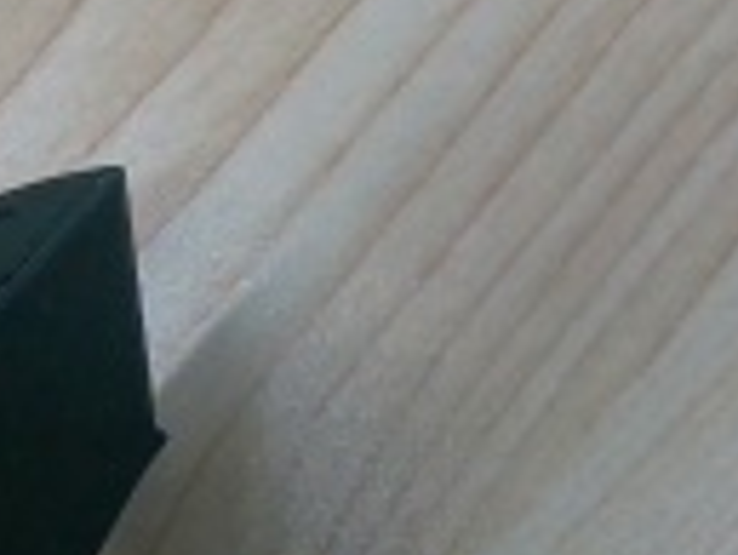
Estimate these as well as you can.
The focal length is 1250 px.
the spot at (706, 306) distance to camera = 10.4 cm.
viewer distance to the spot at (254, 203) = 11.4 cm.
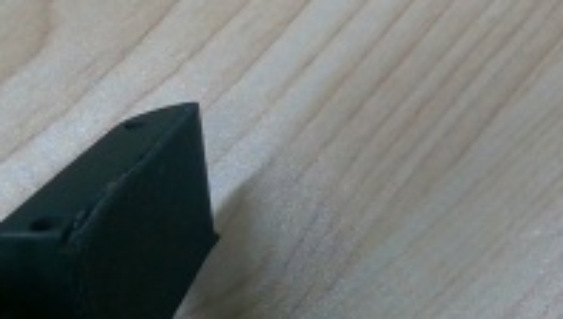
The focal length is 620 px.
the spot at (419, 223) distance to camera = 10.1 cm.
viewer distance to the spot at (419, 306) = 9.6 cm.
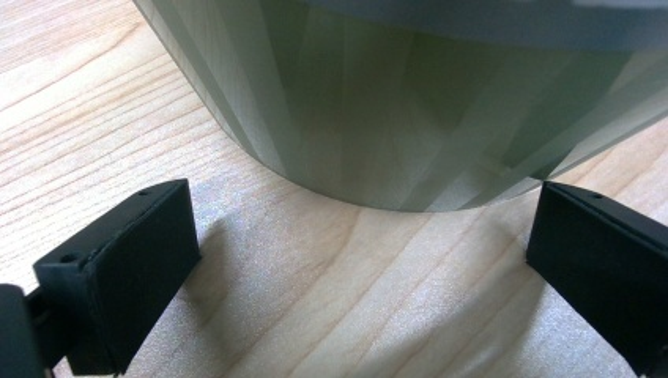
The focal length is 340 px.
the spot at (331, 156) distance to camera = 7.6 cm.
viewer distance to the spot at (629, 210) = 6.8 cm.
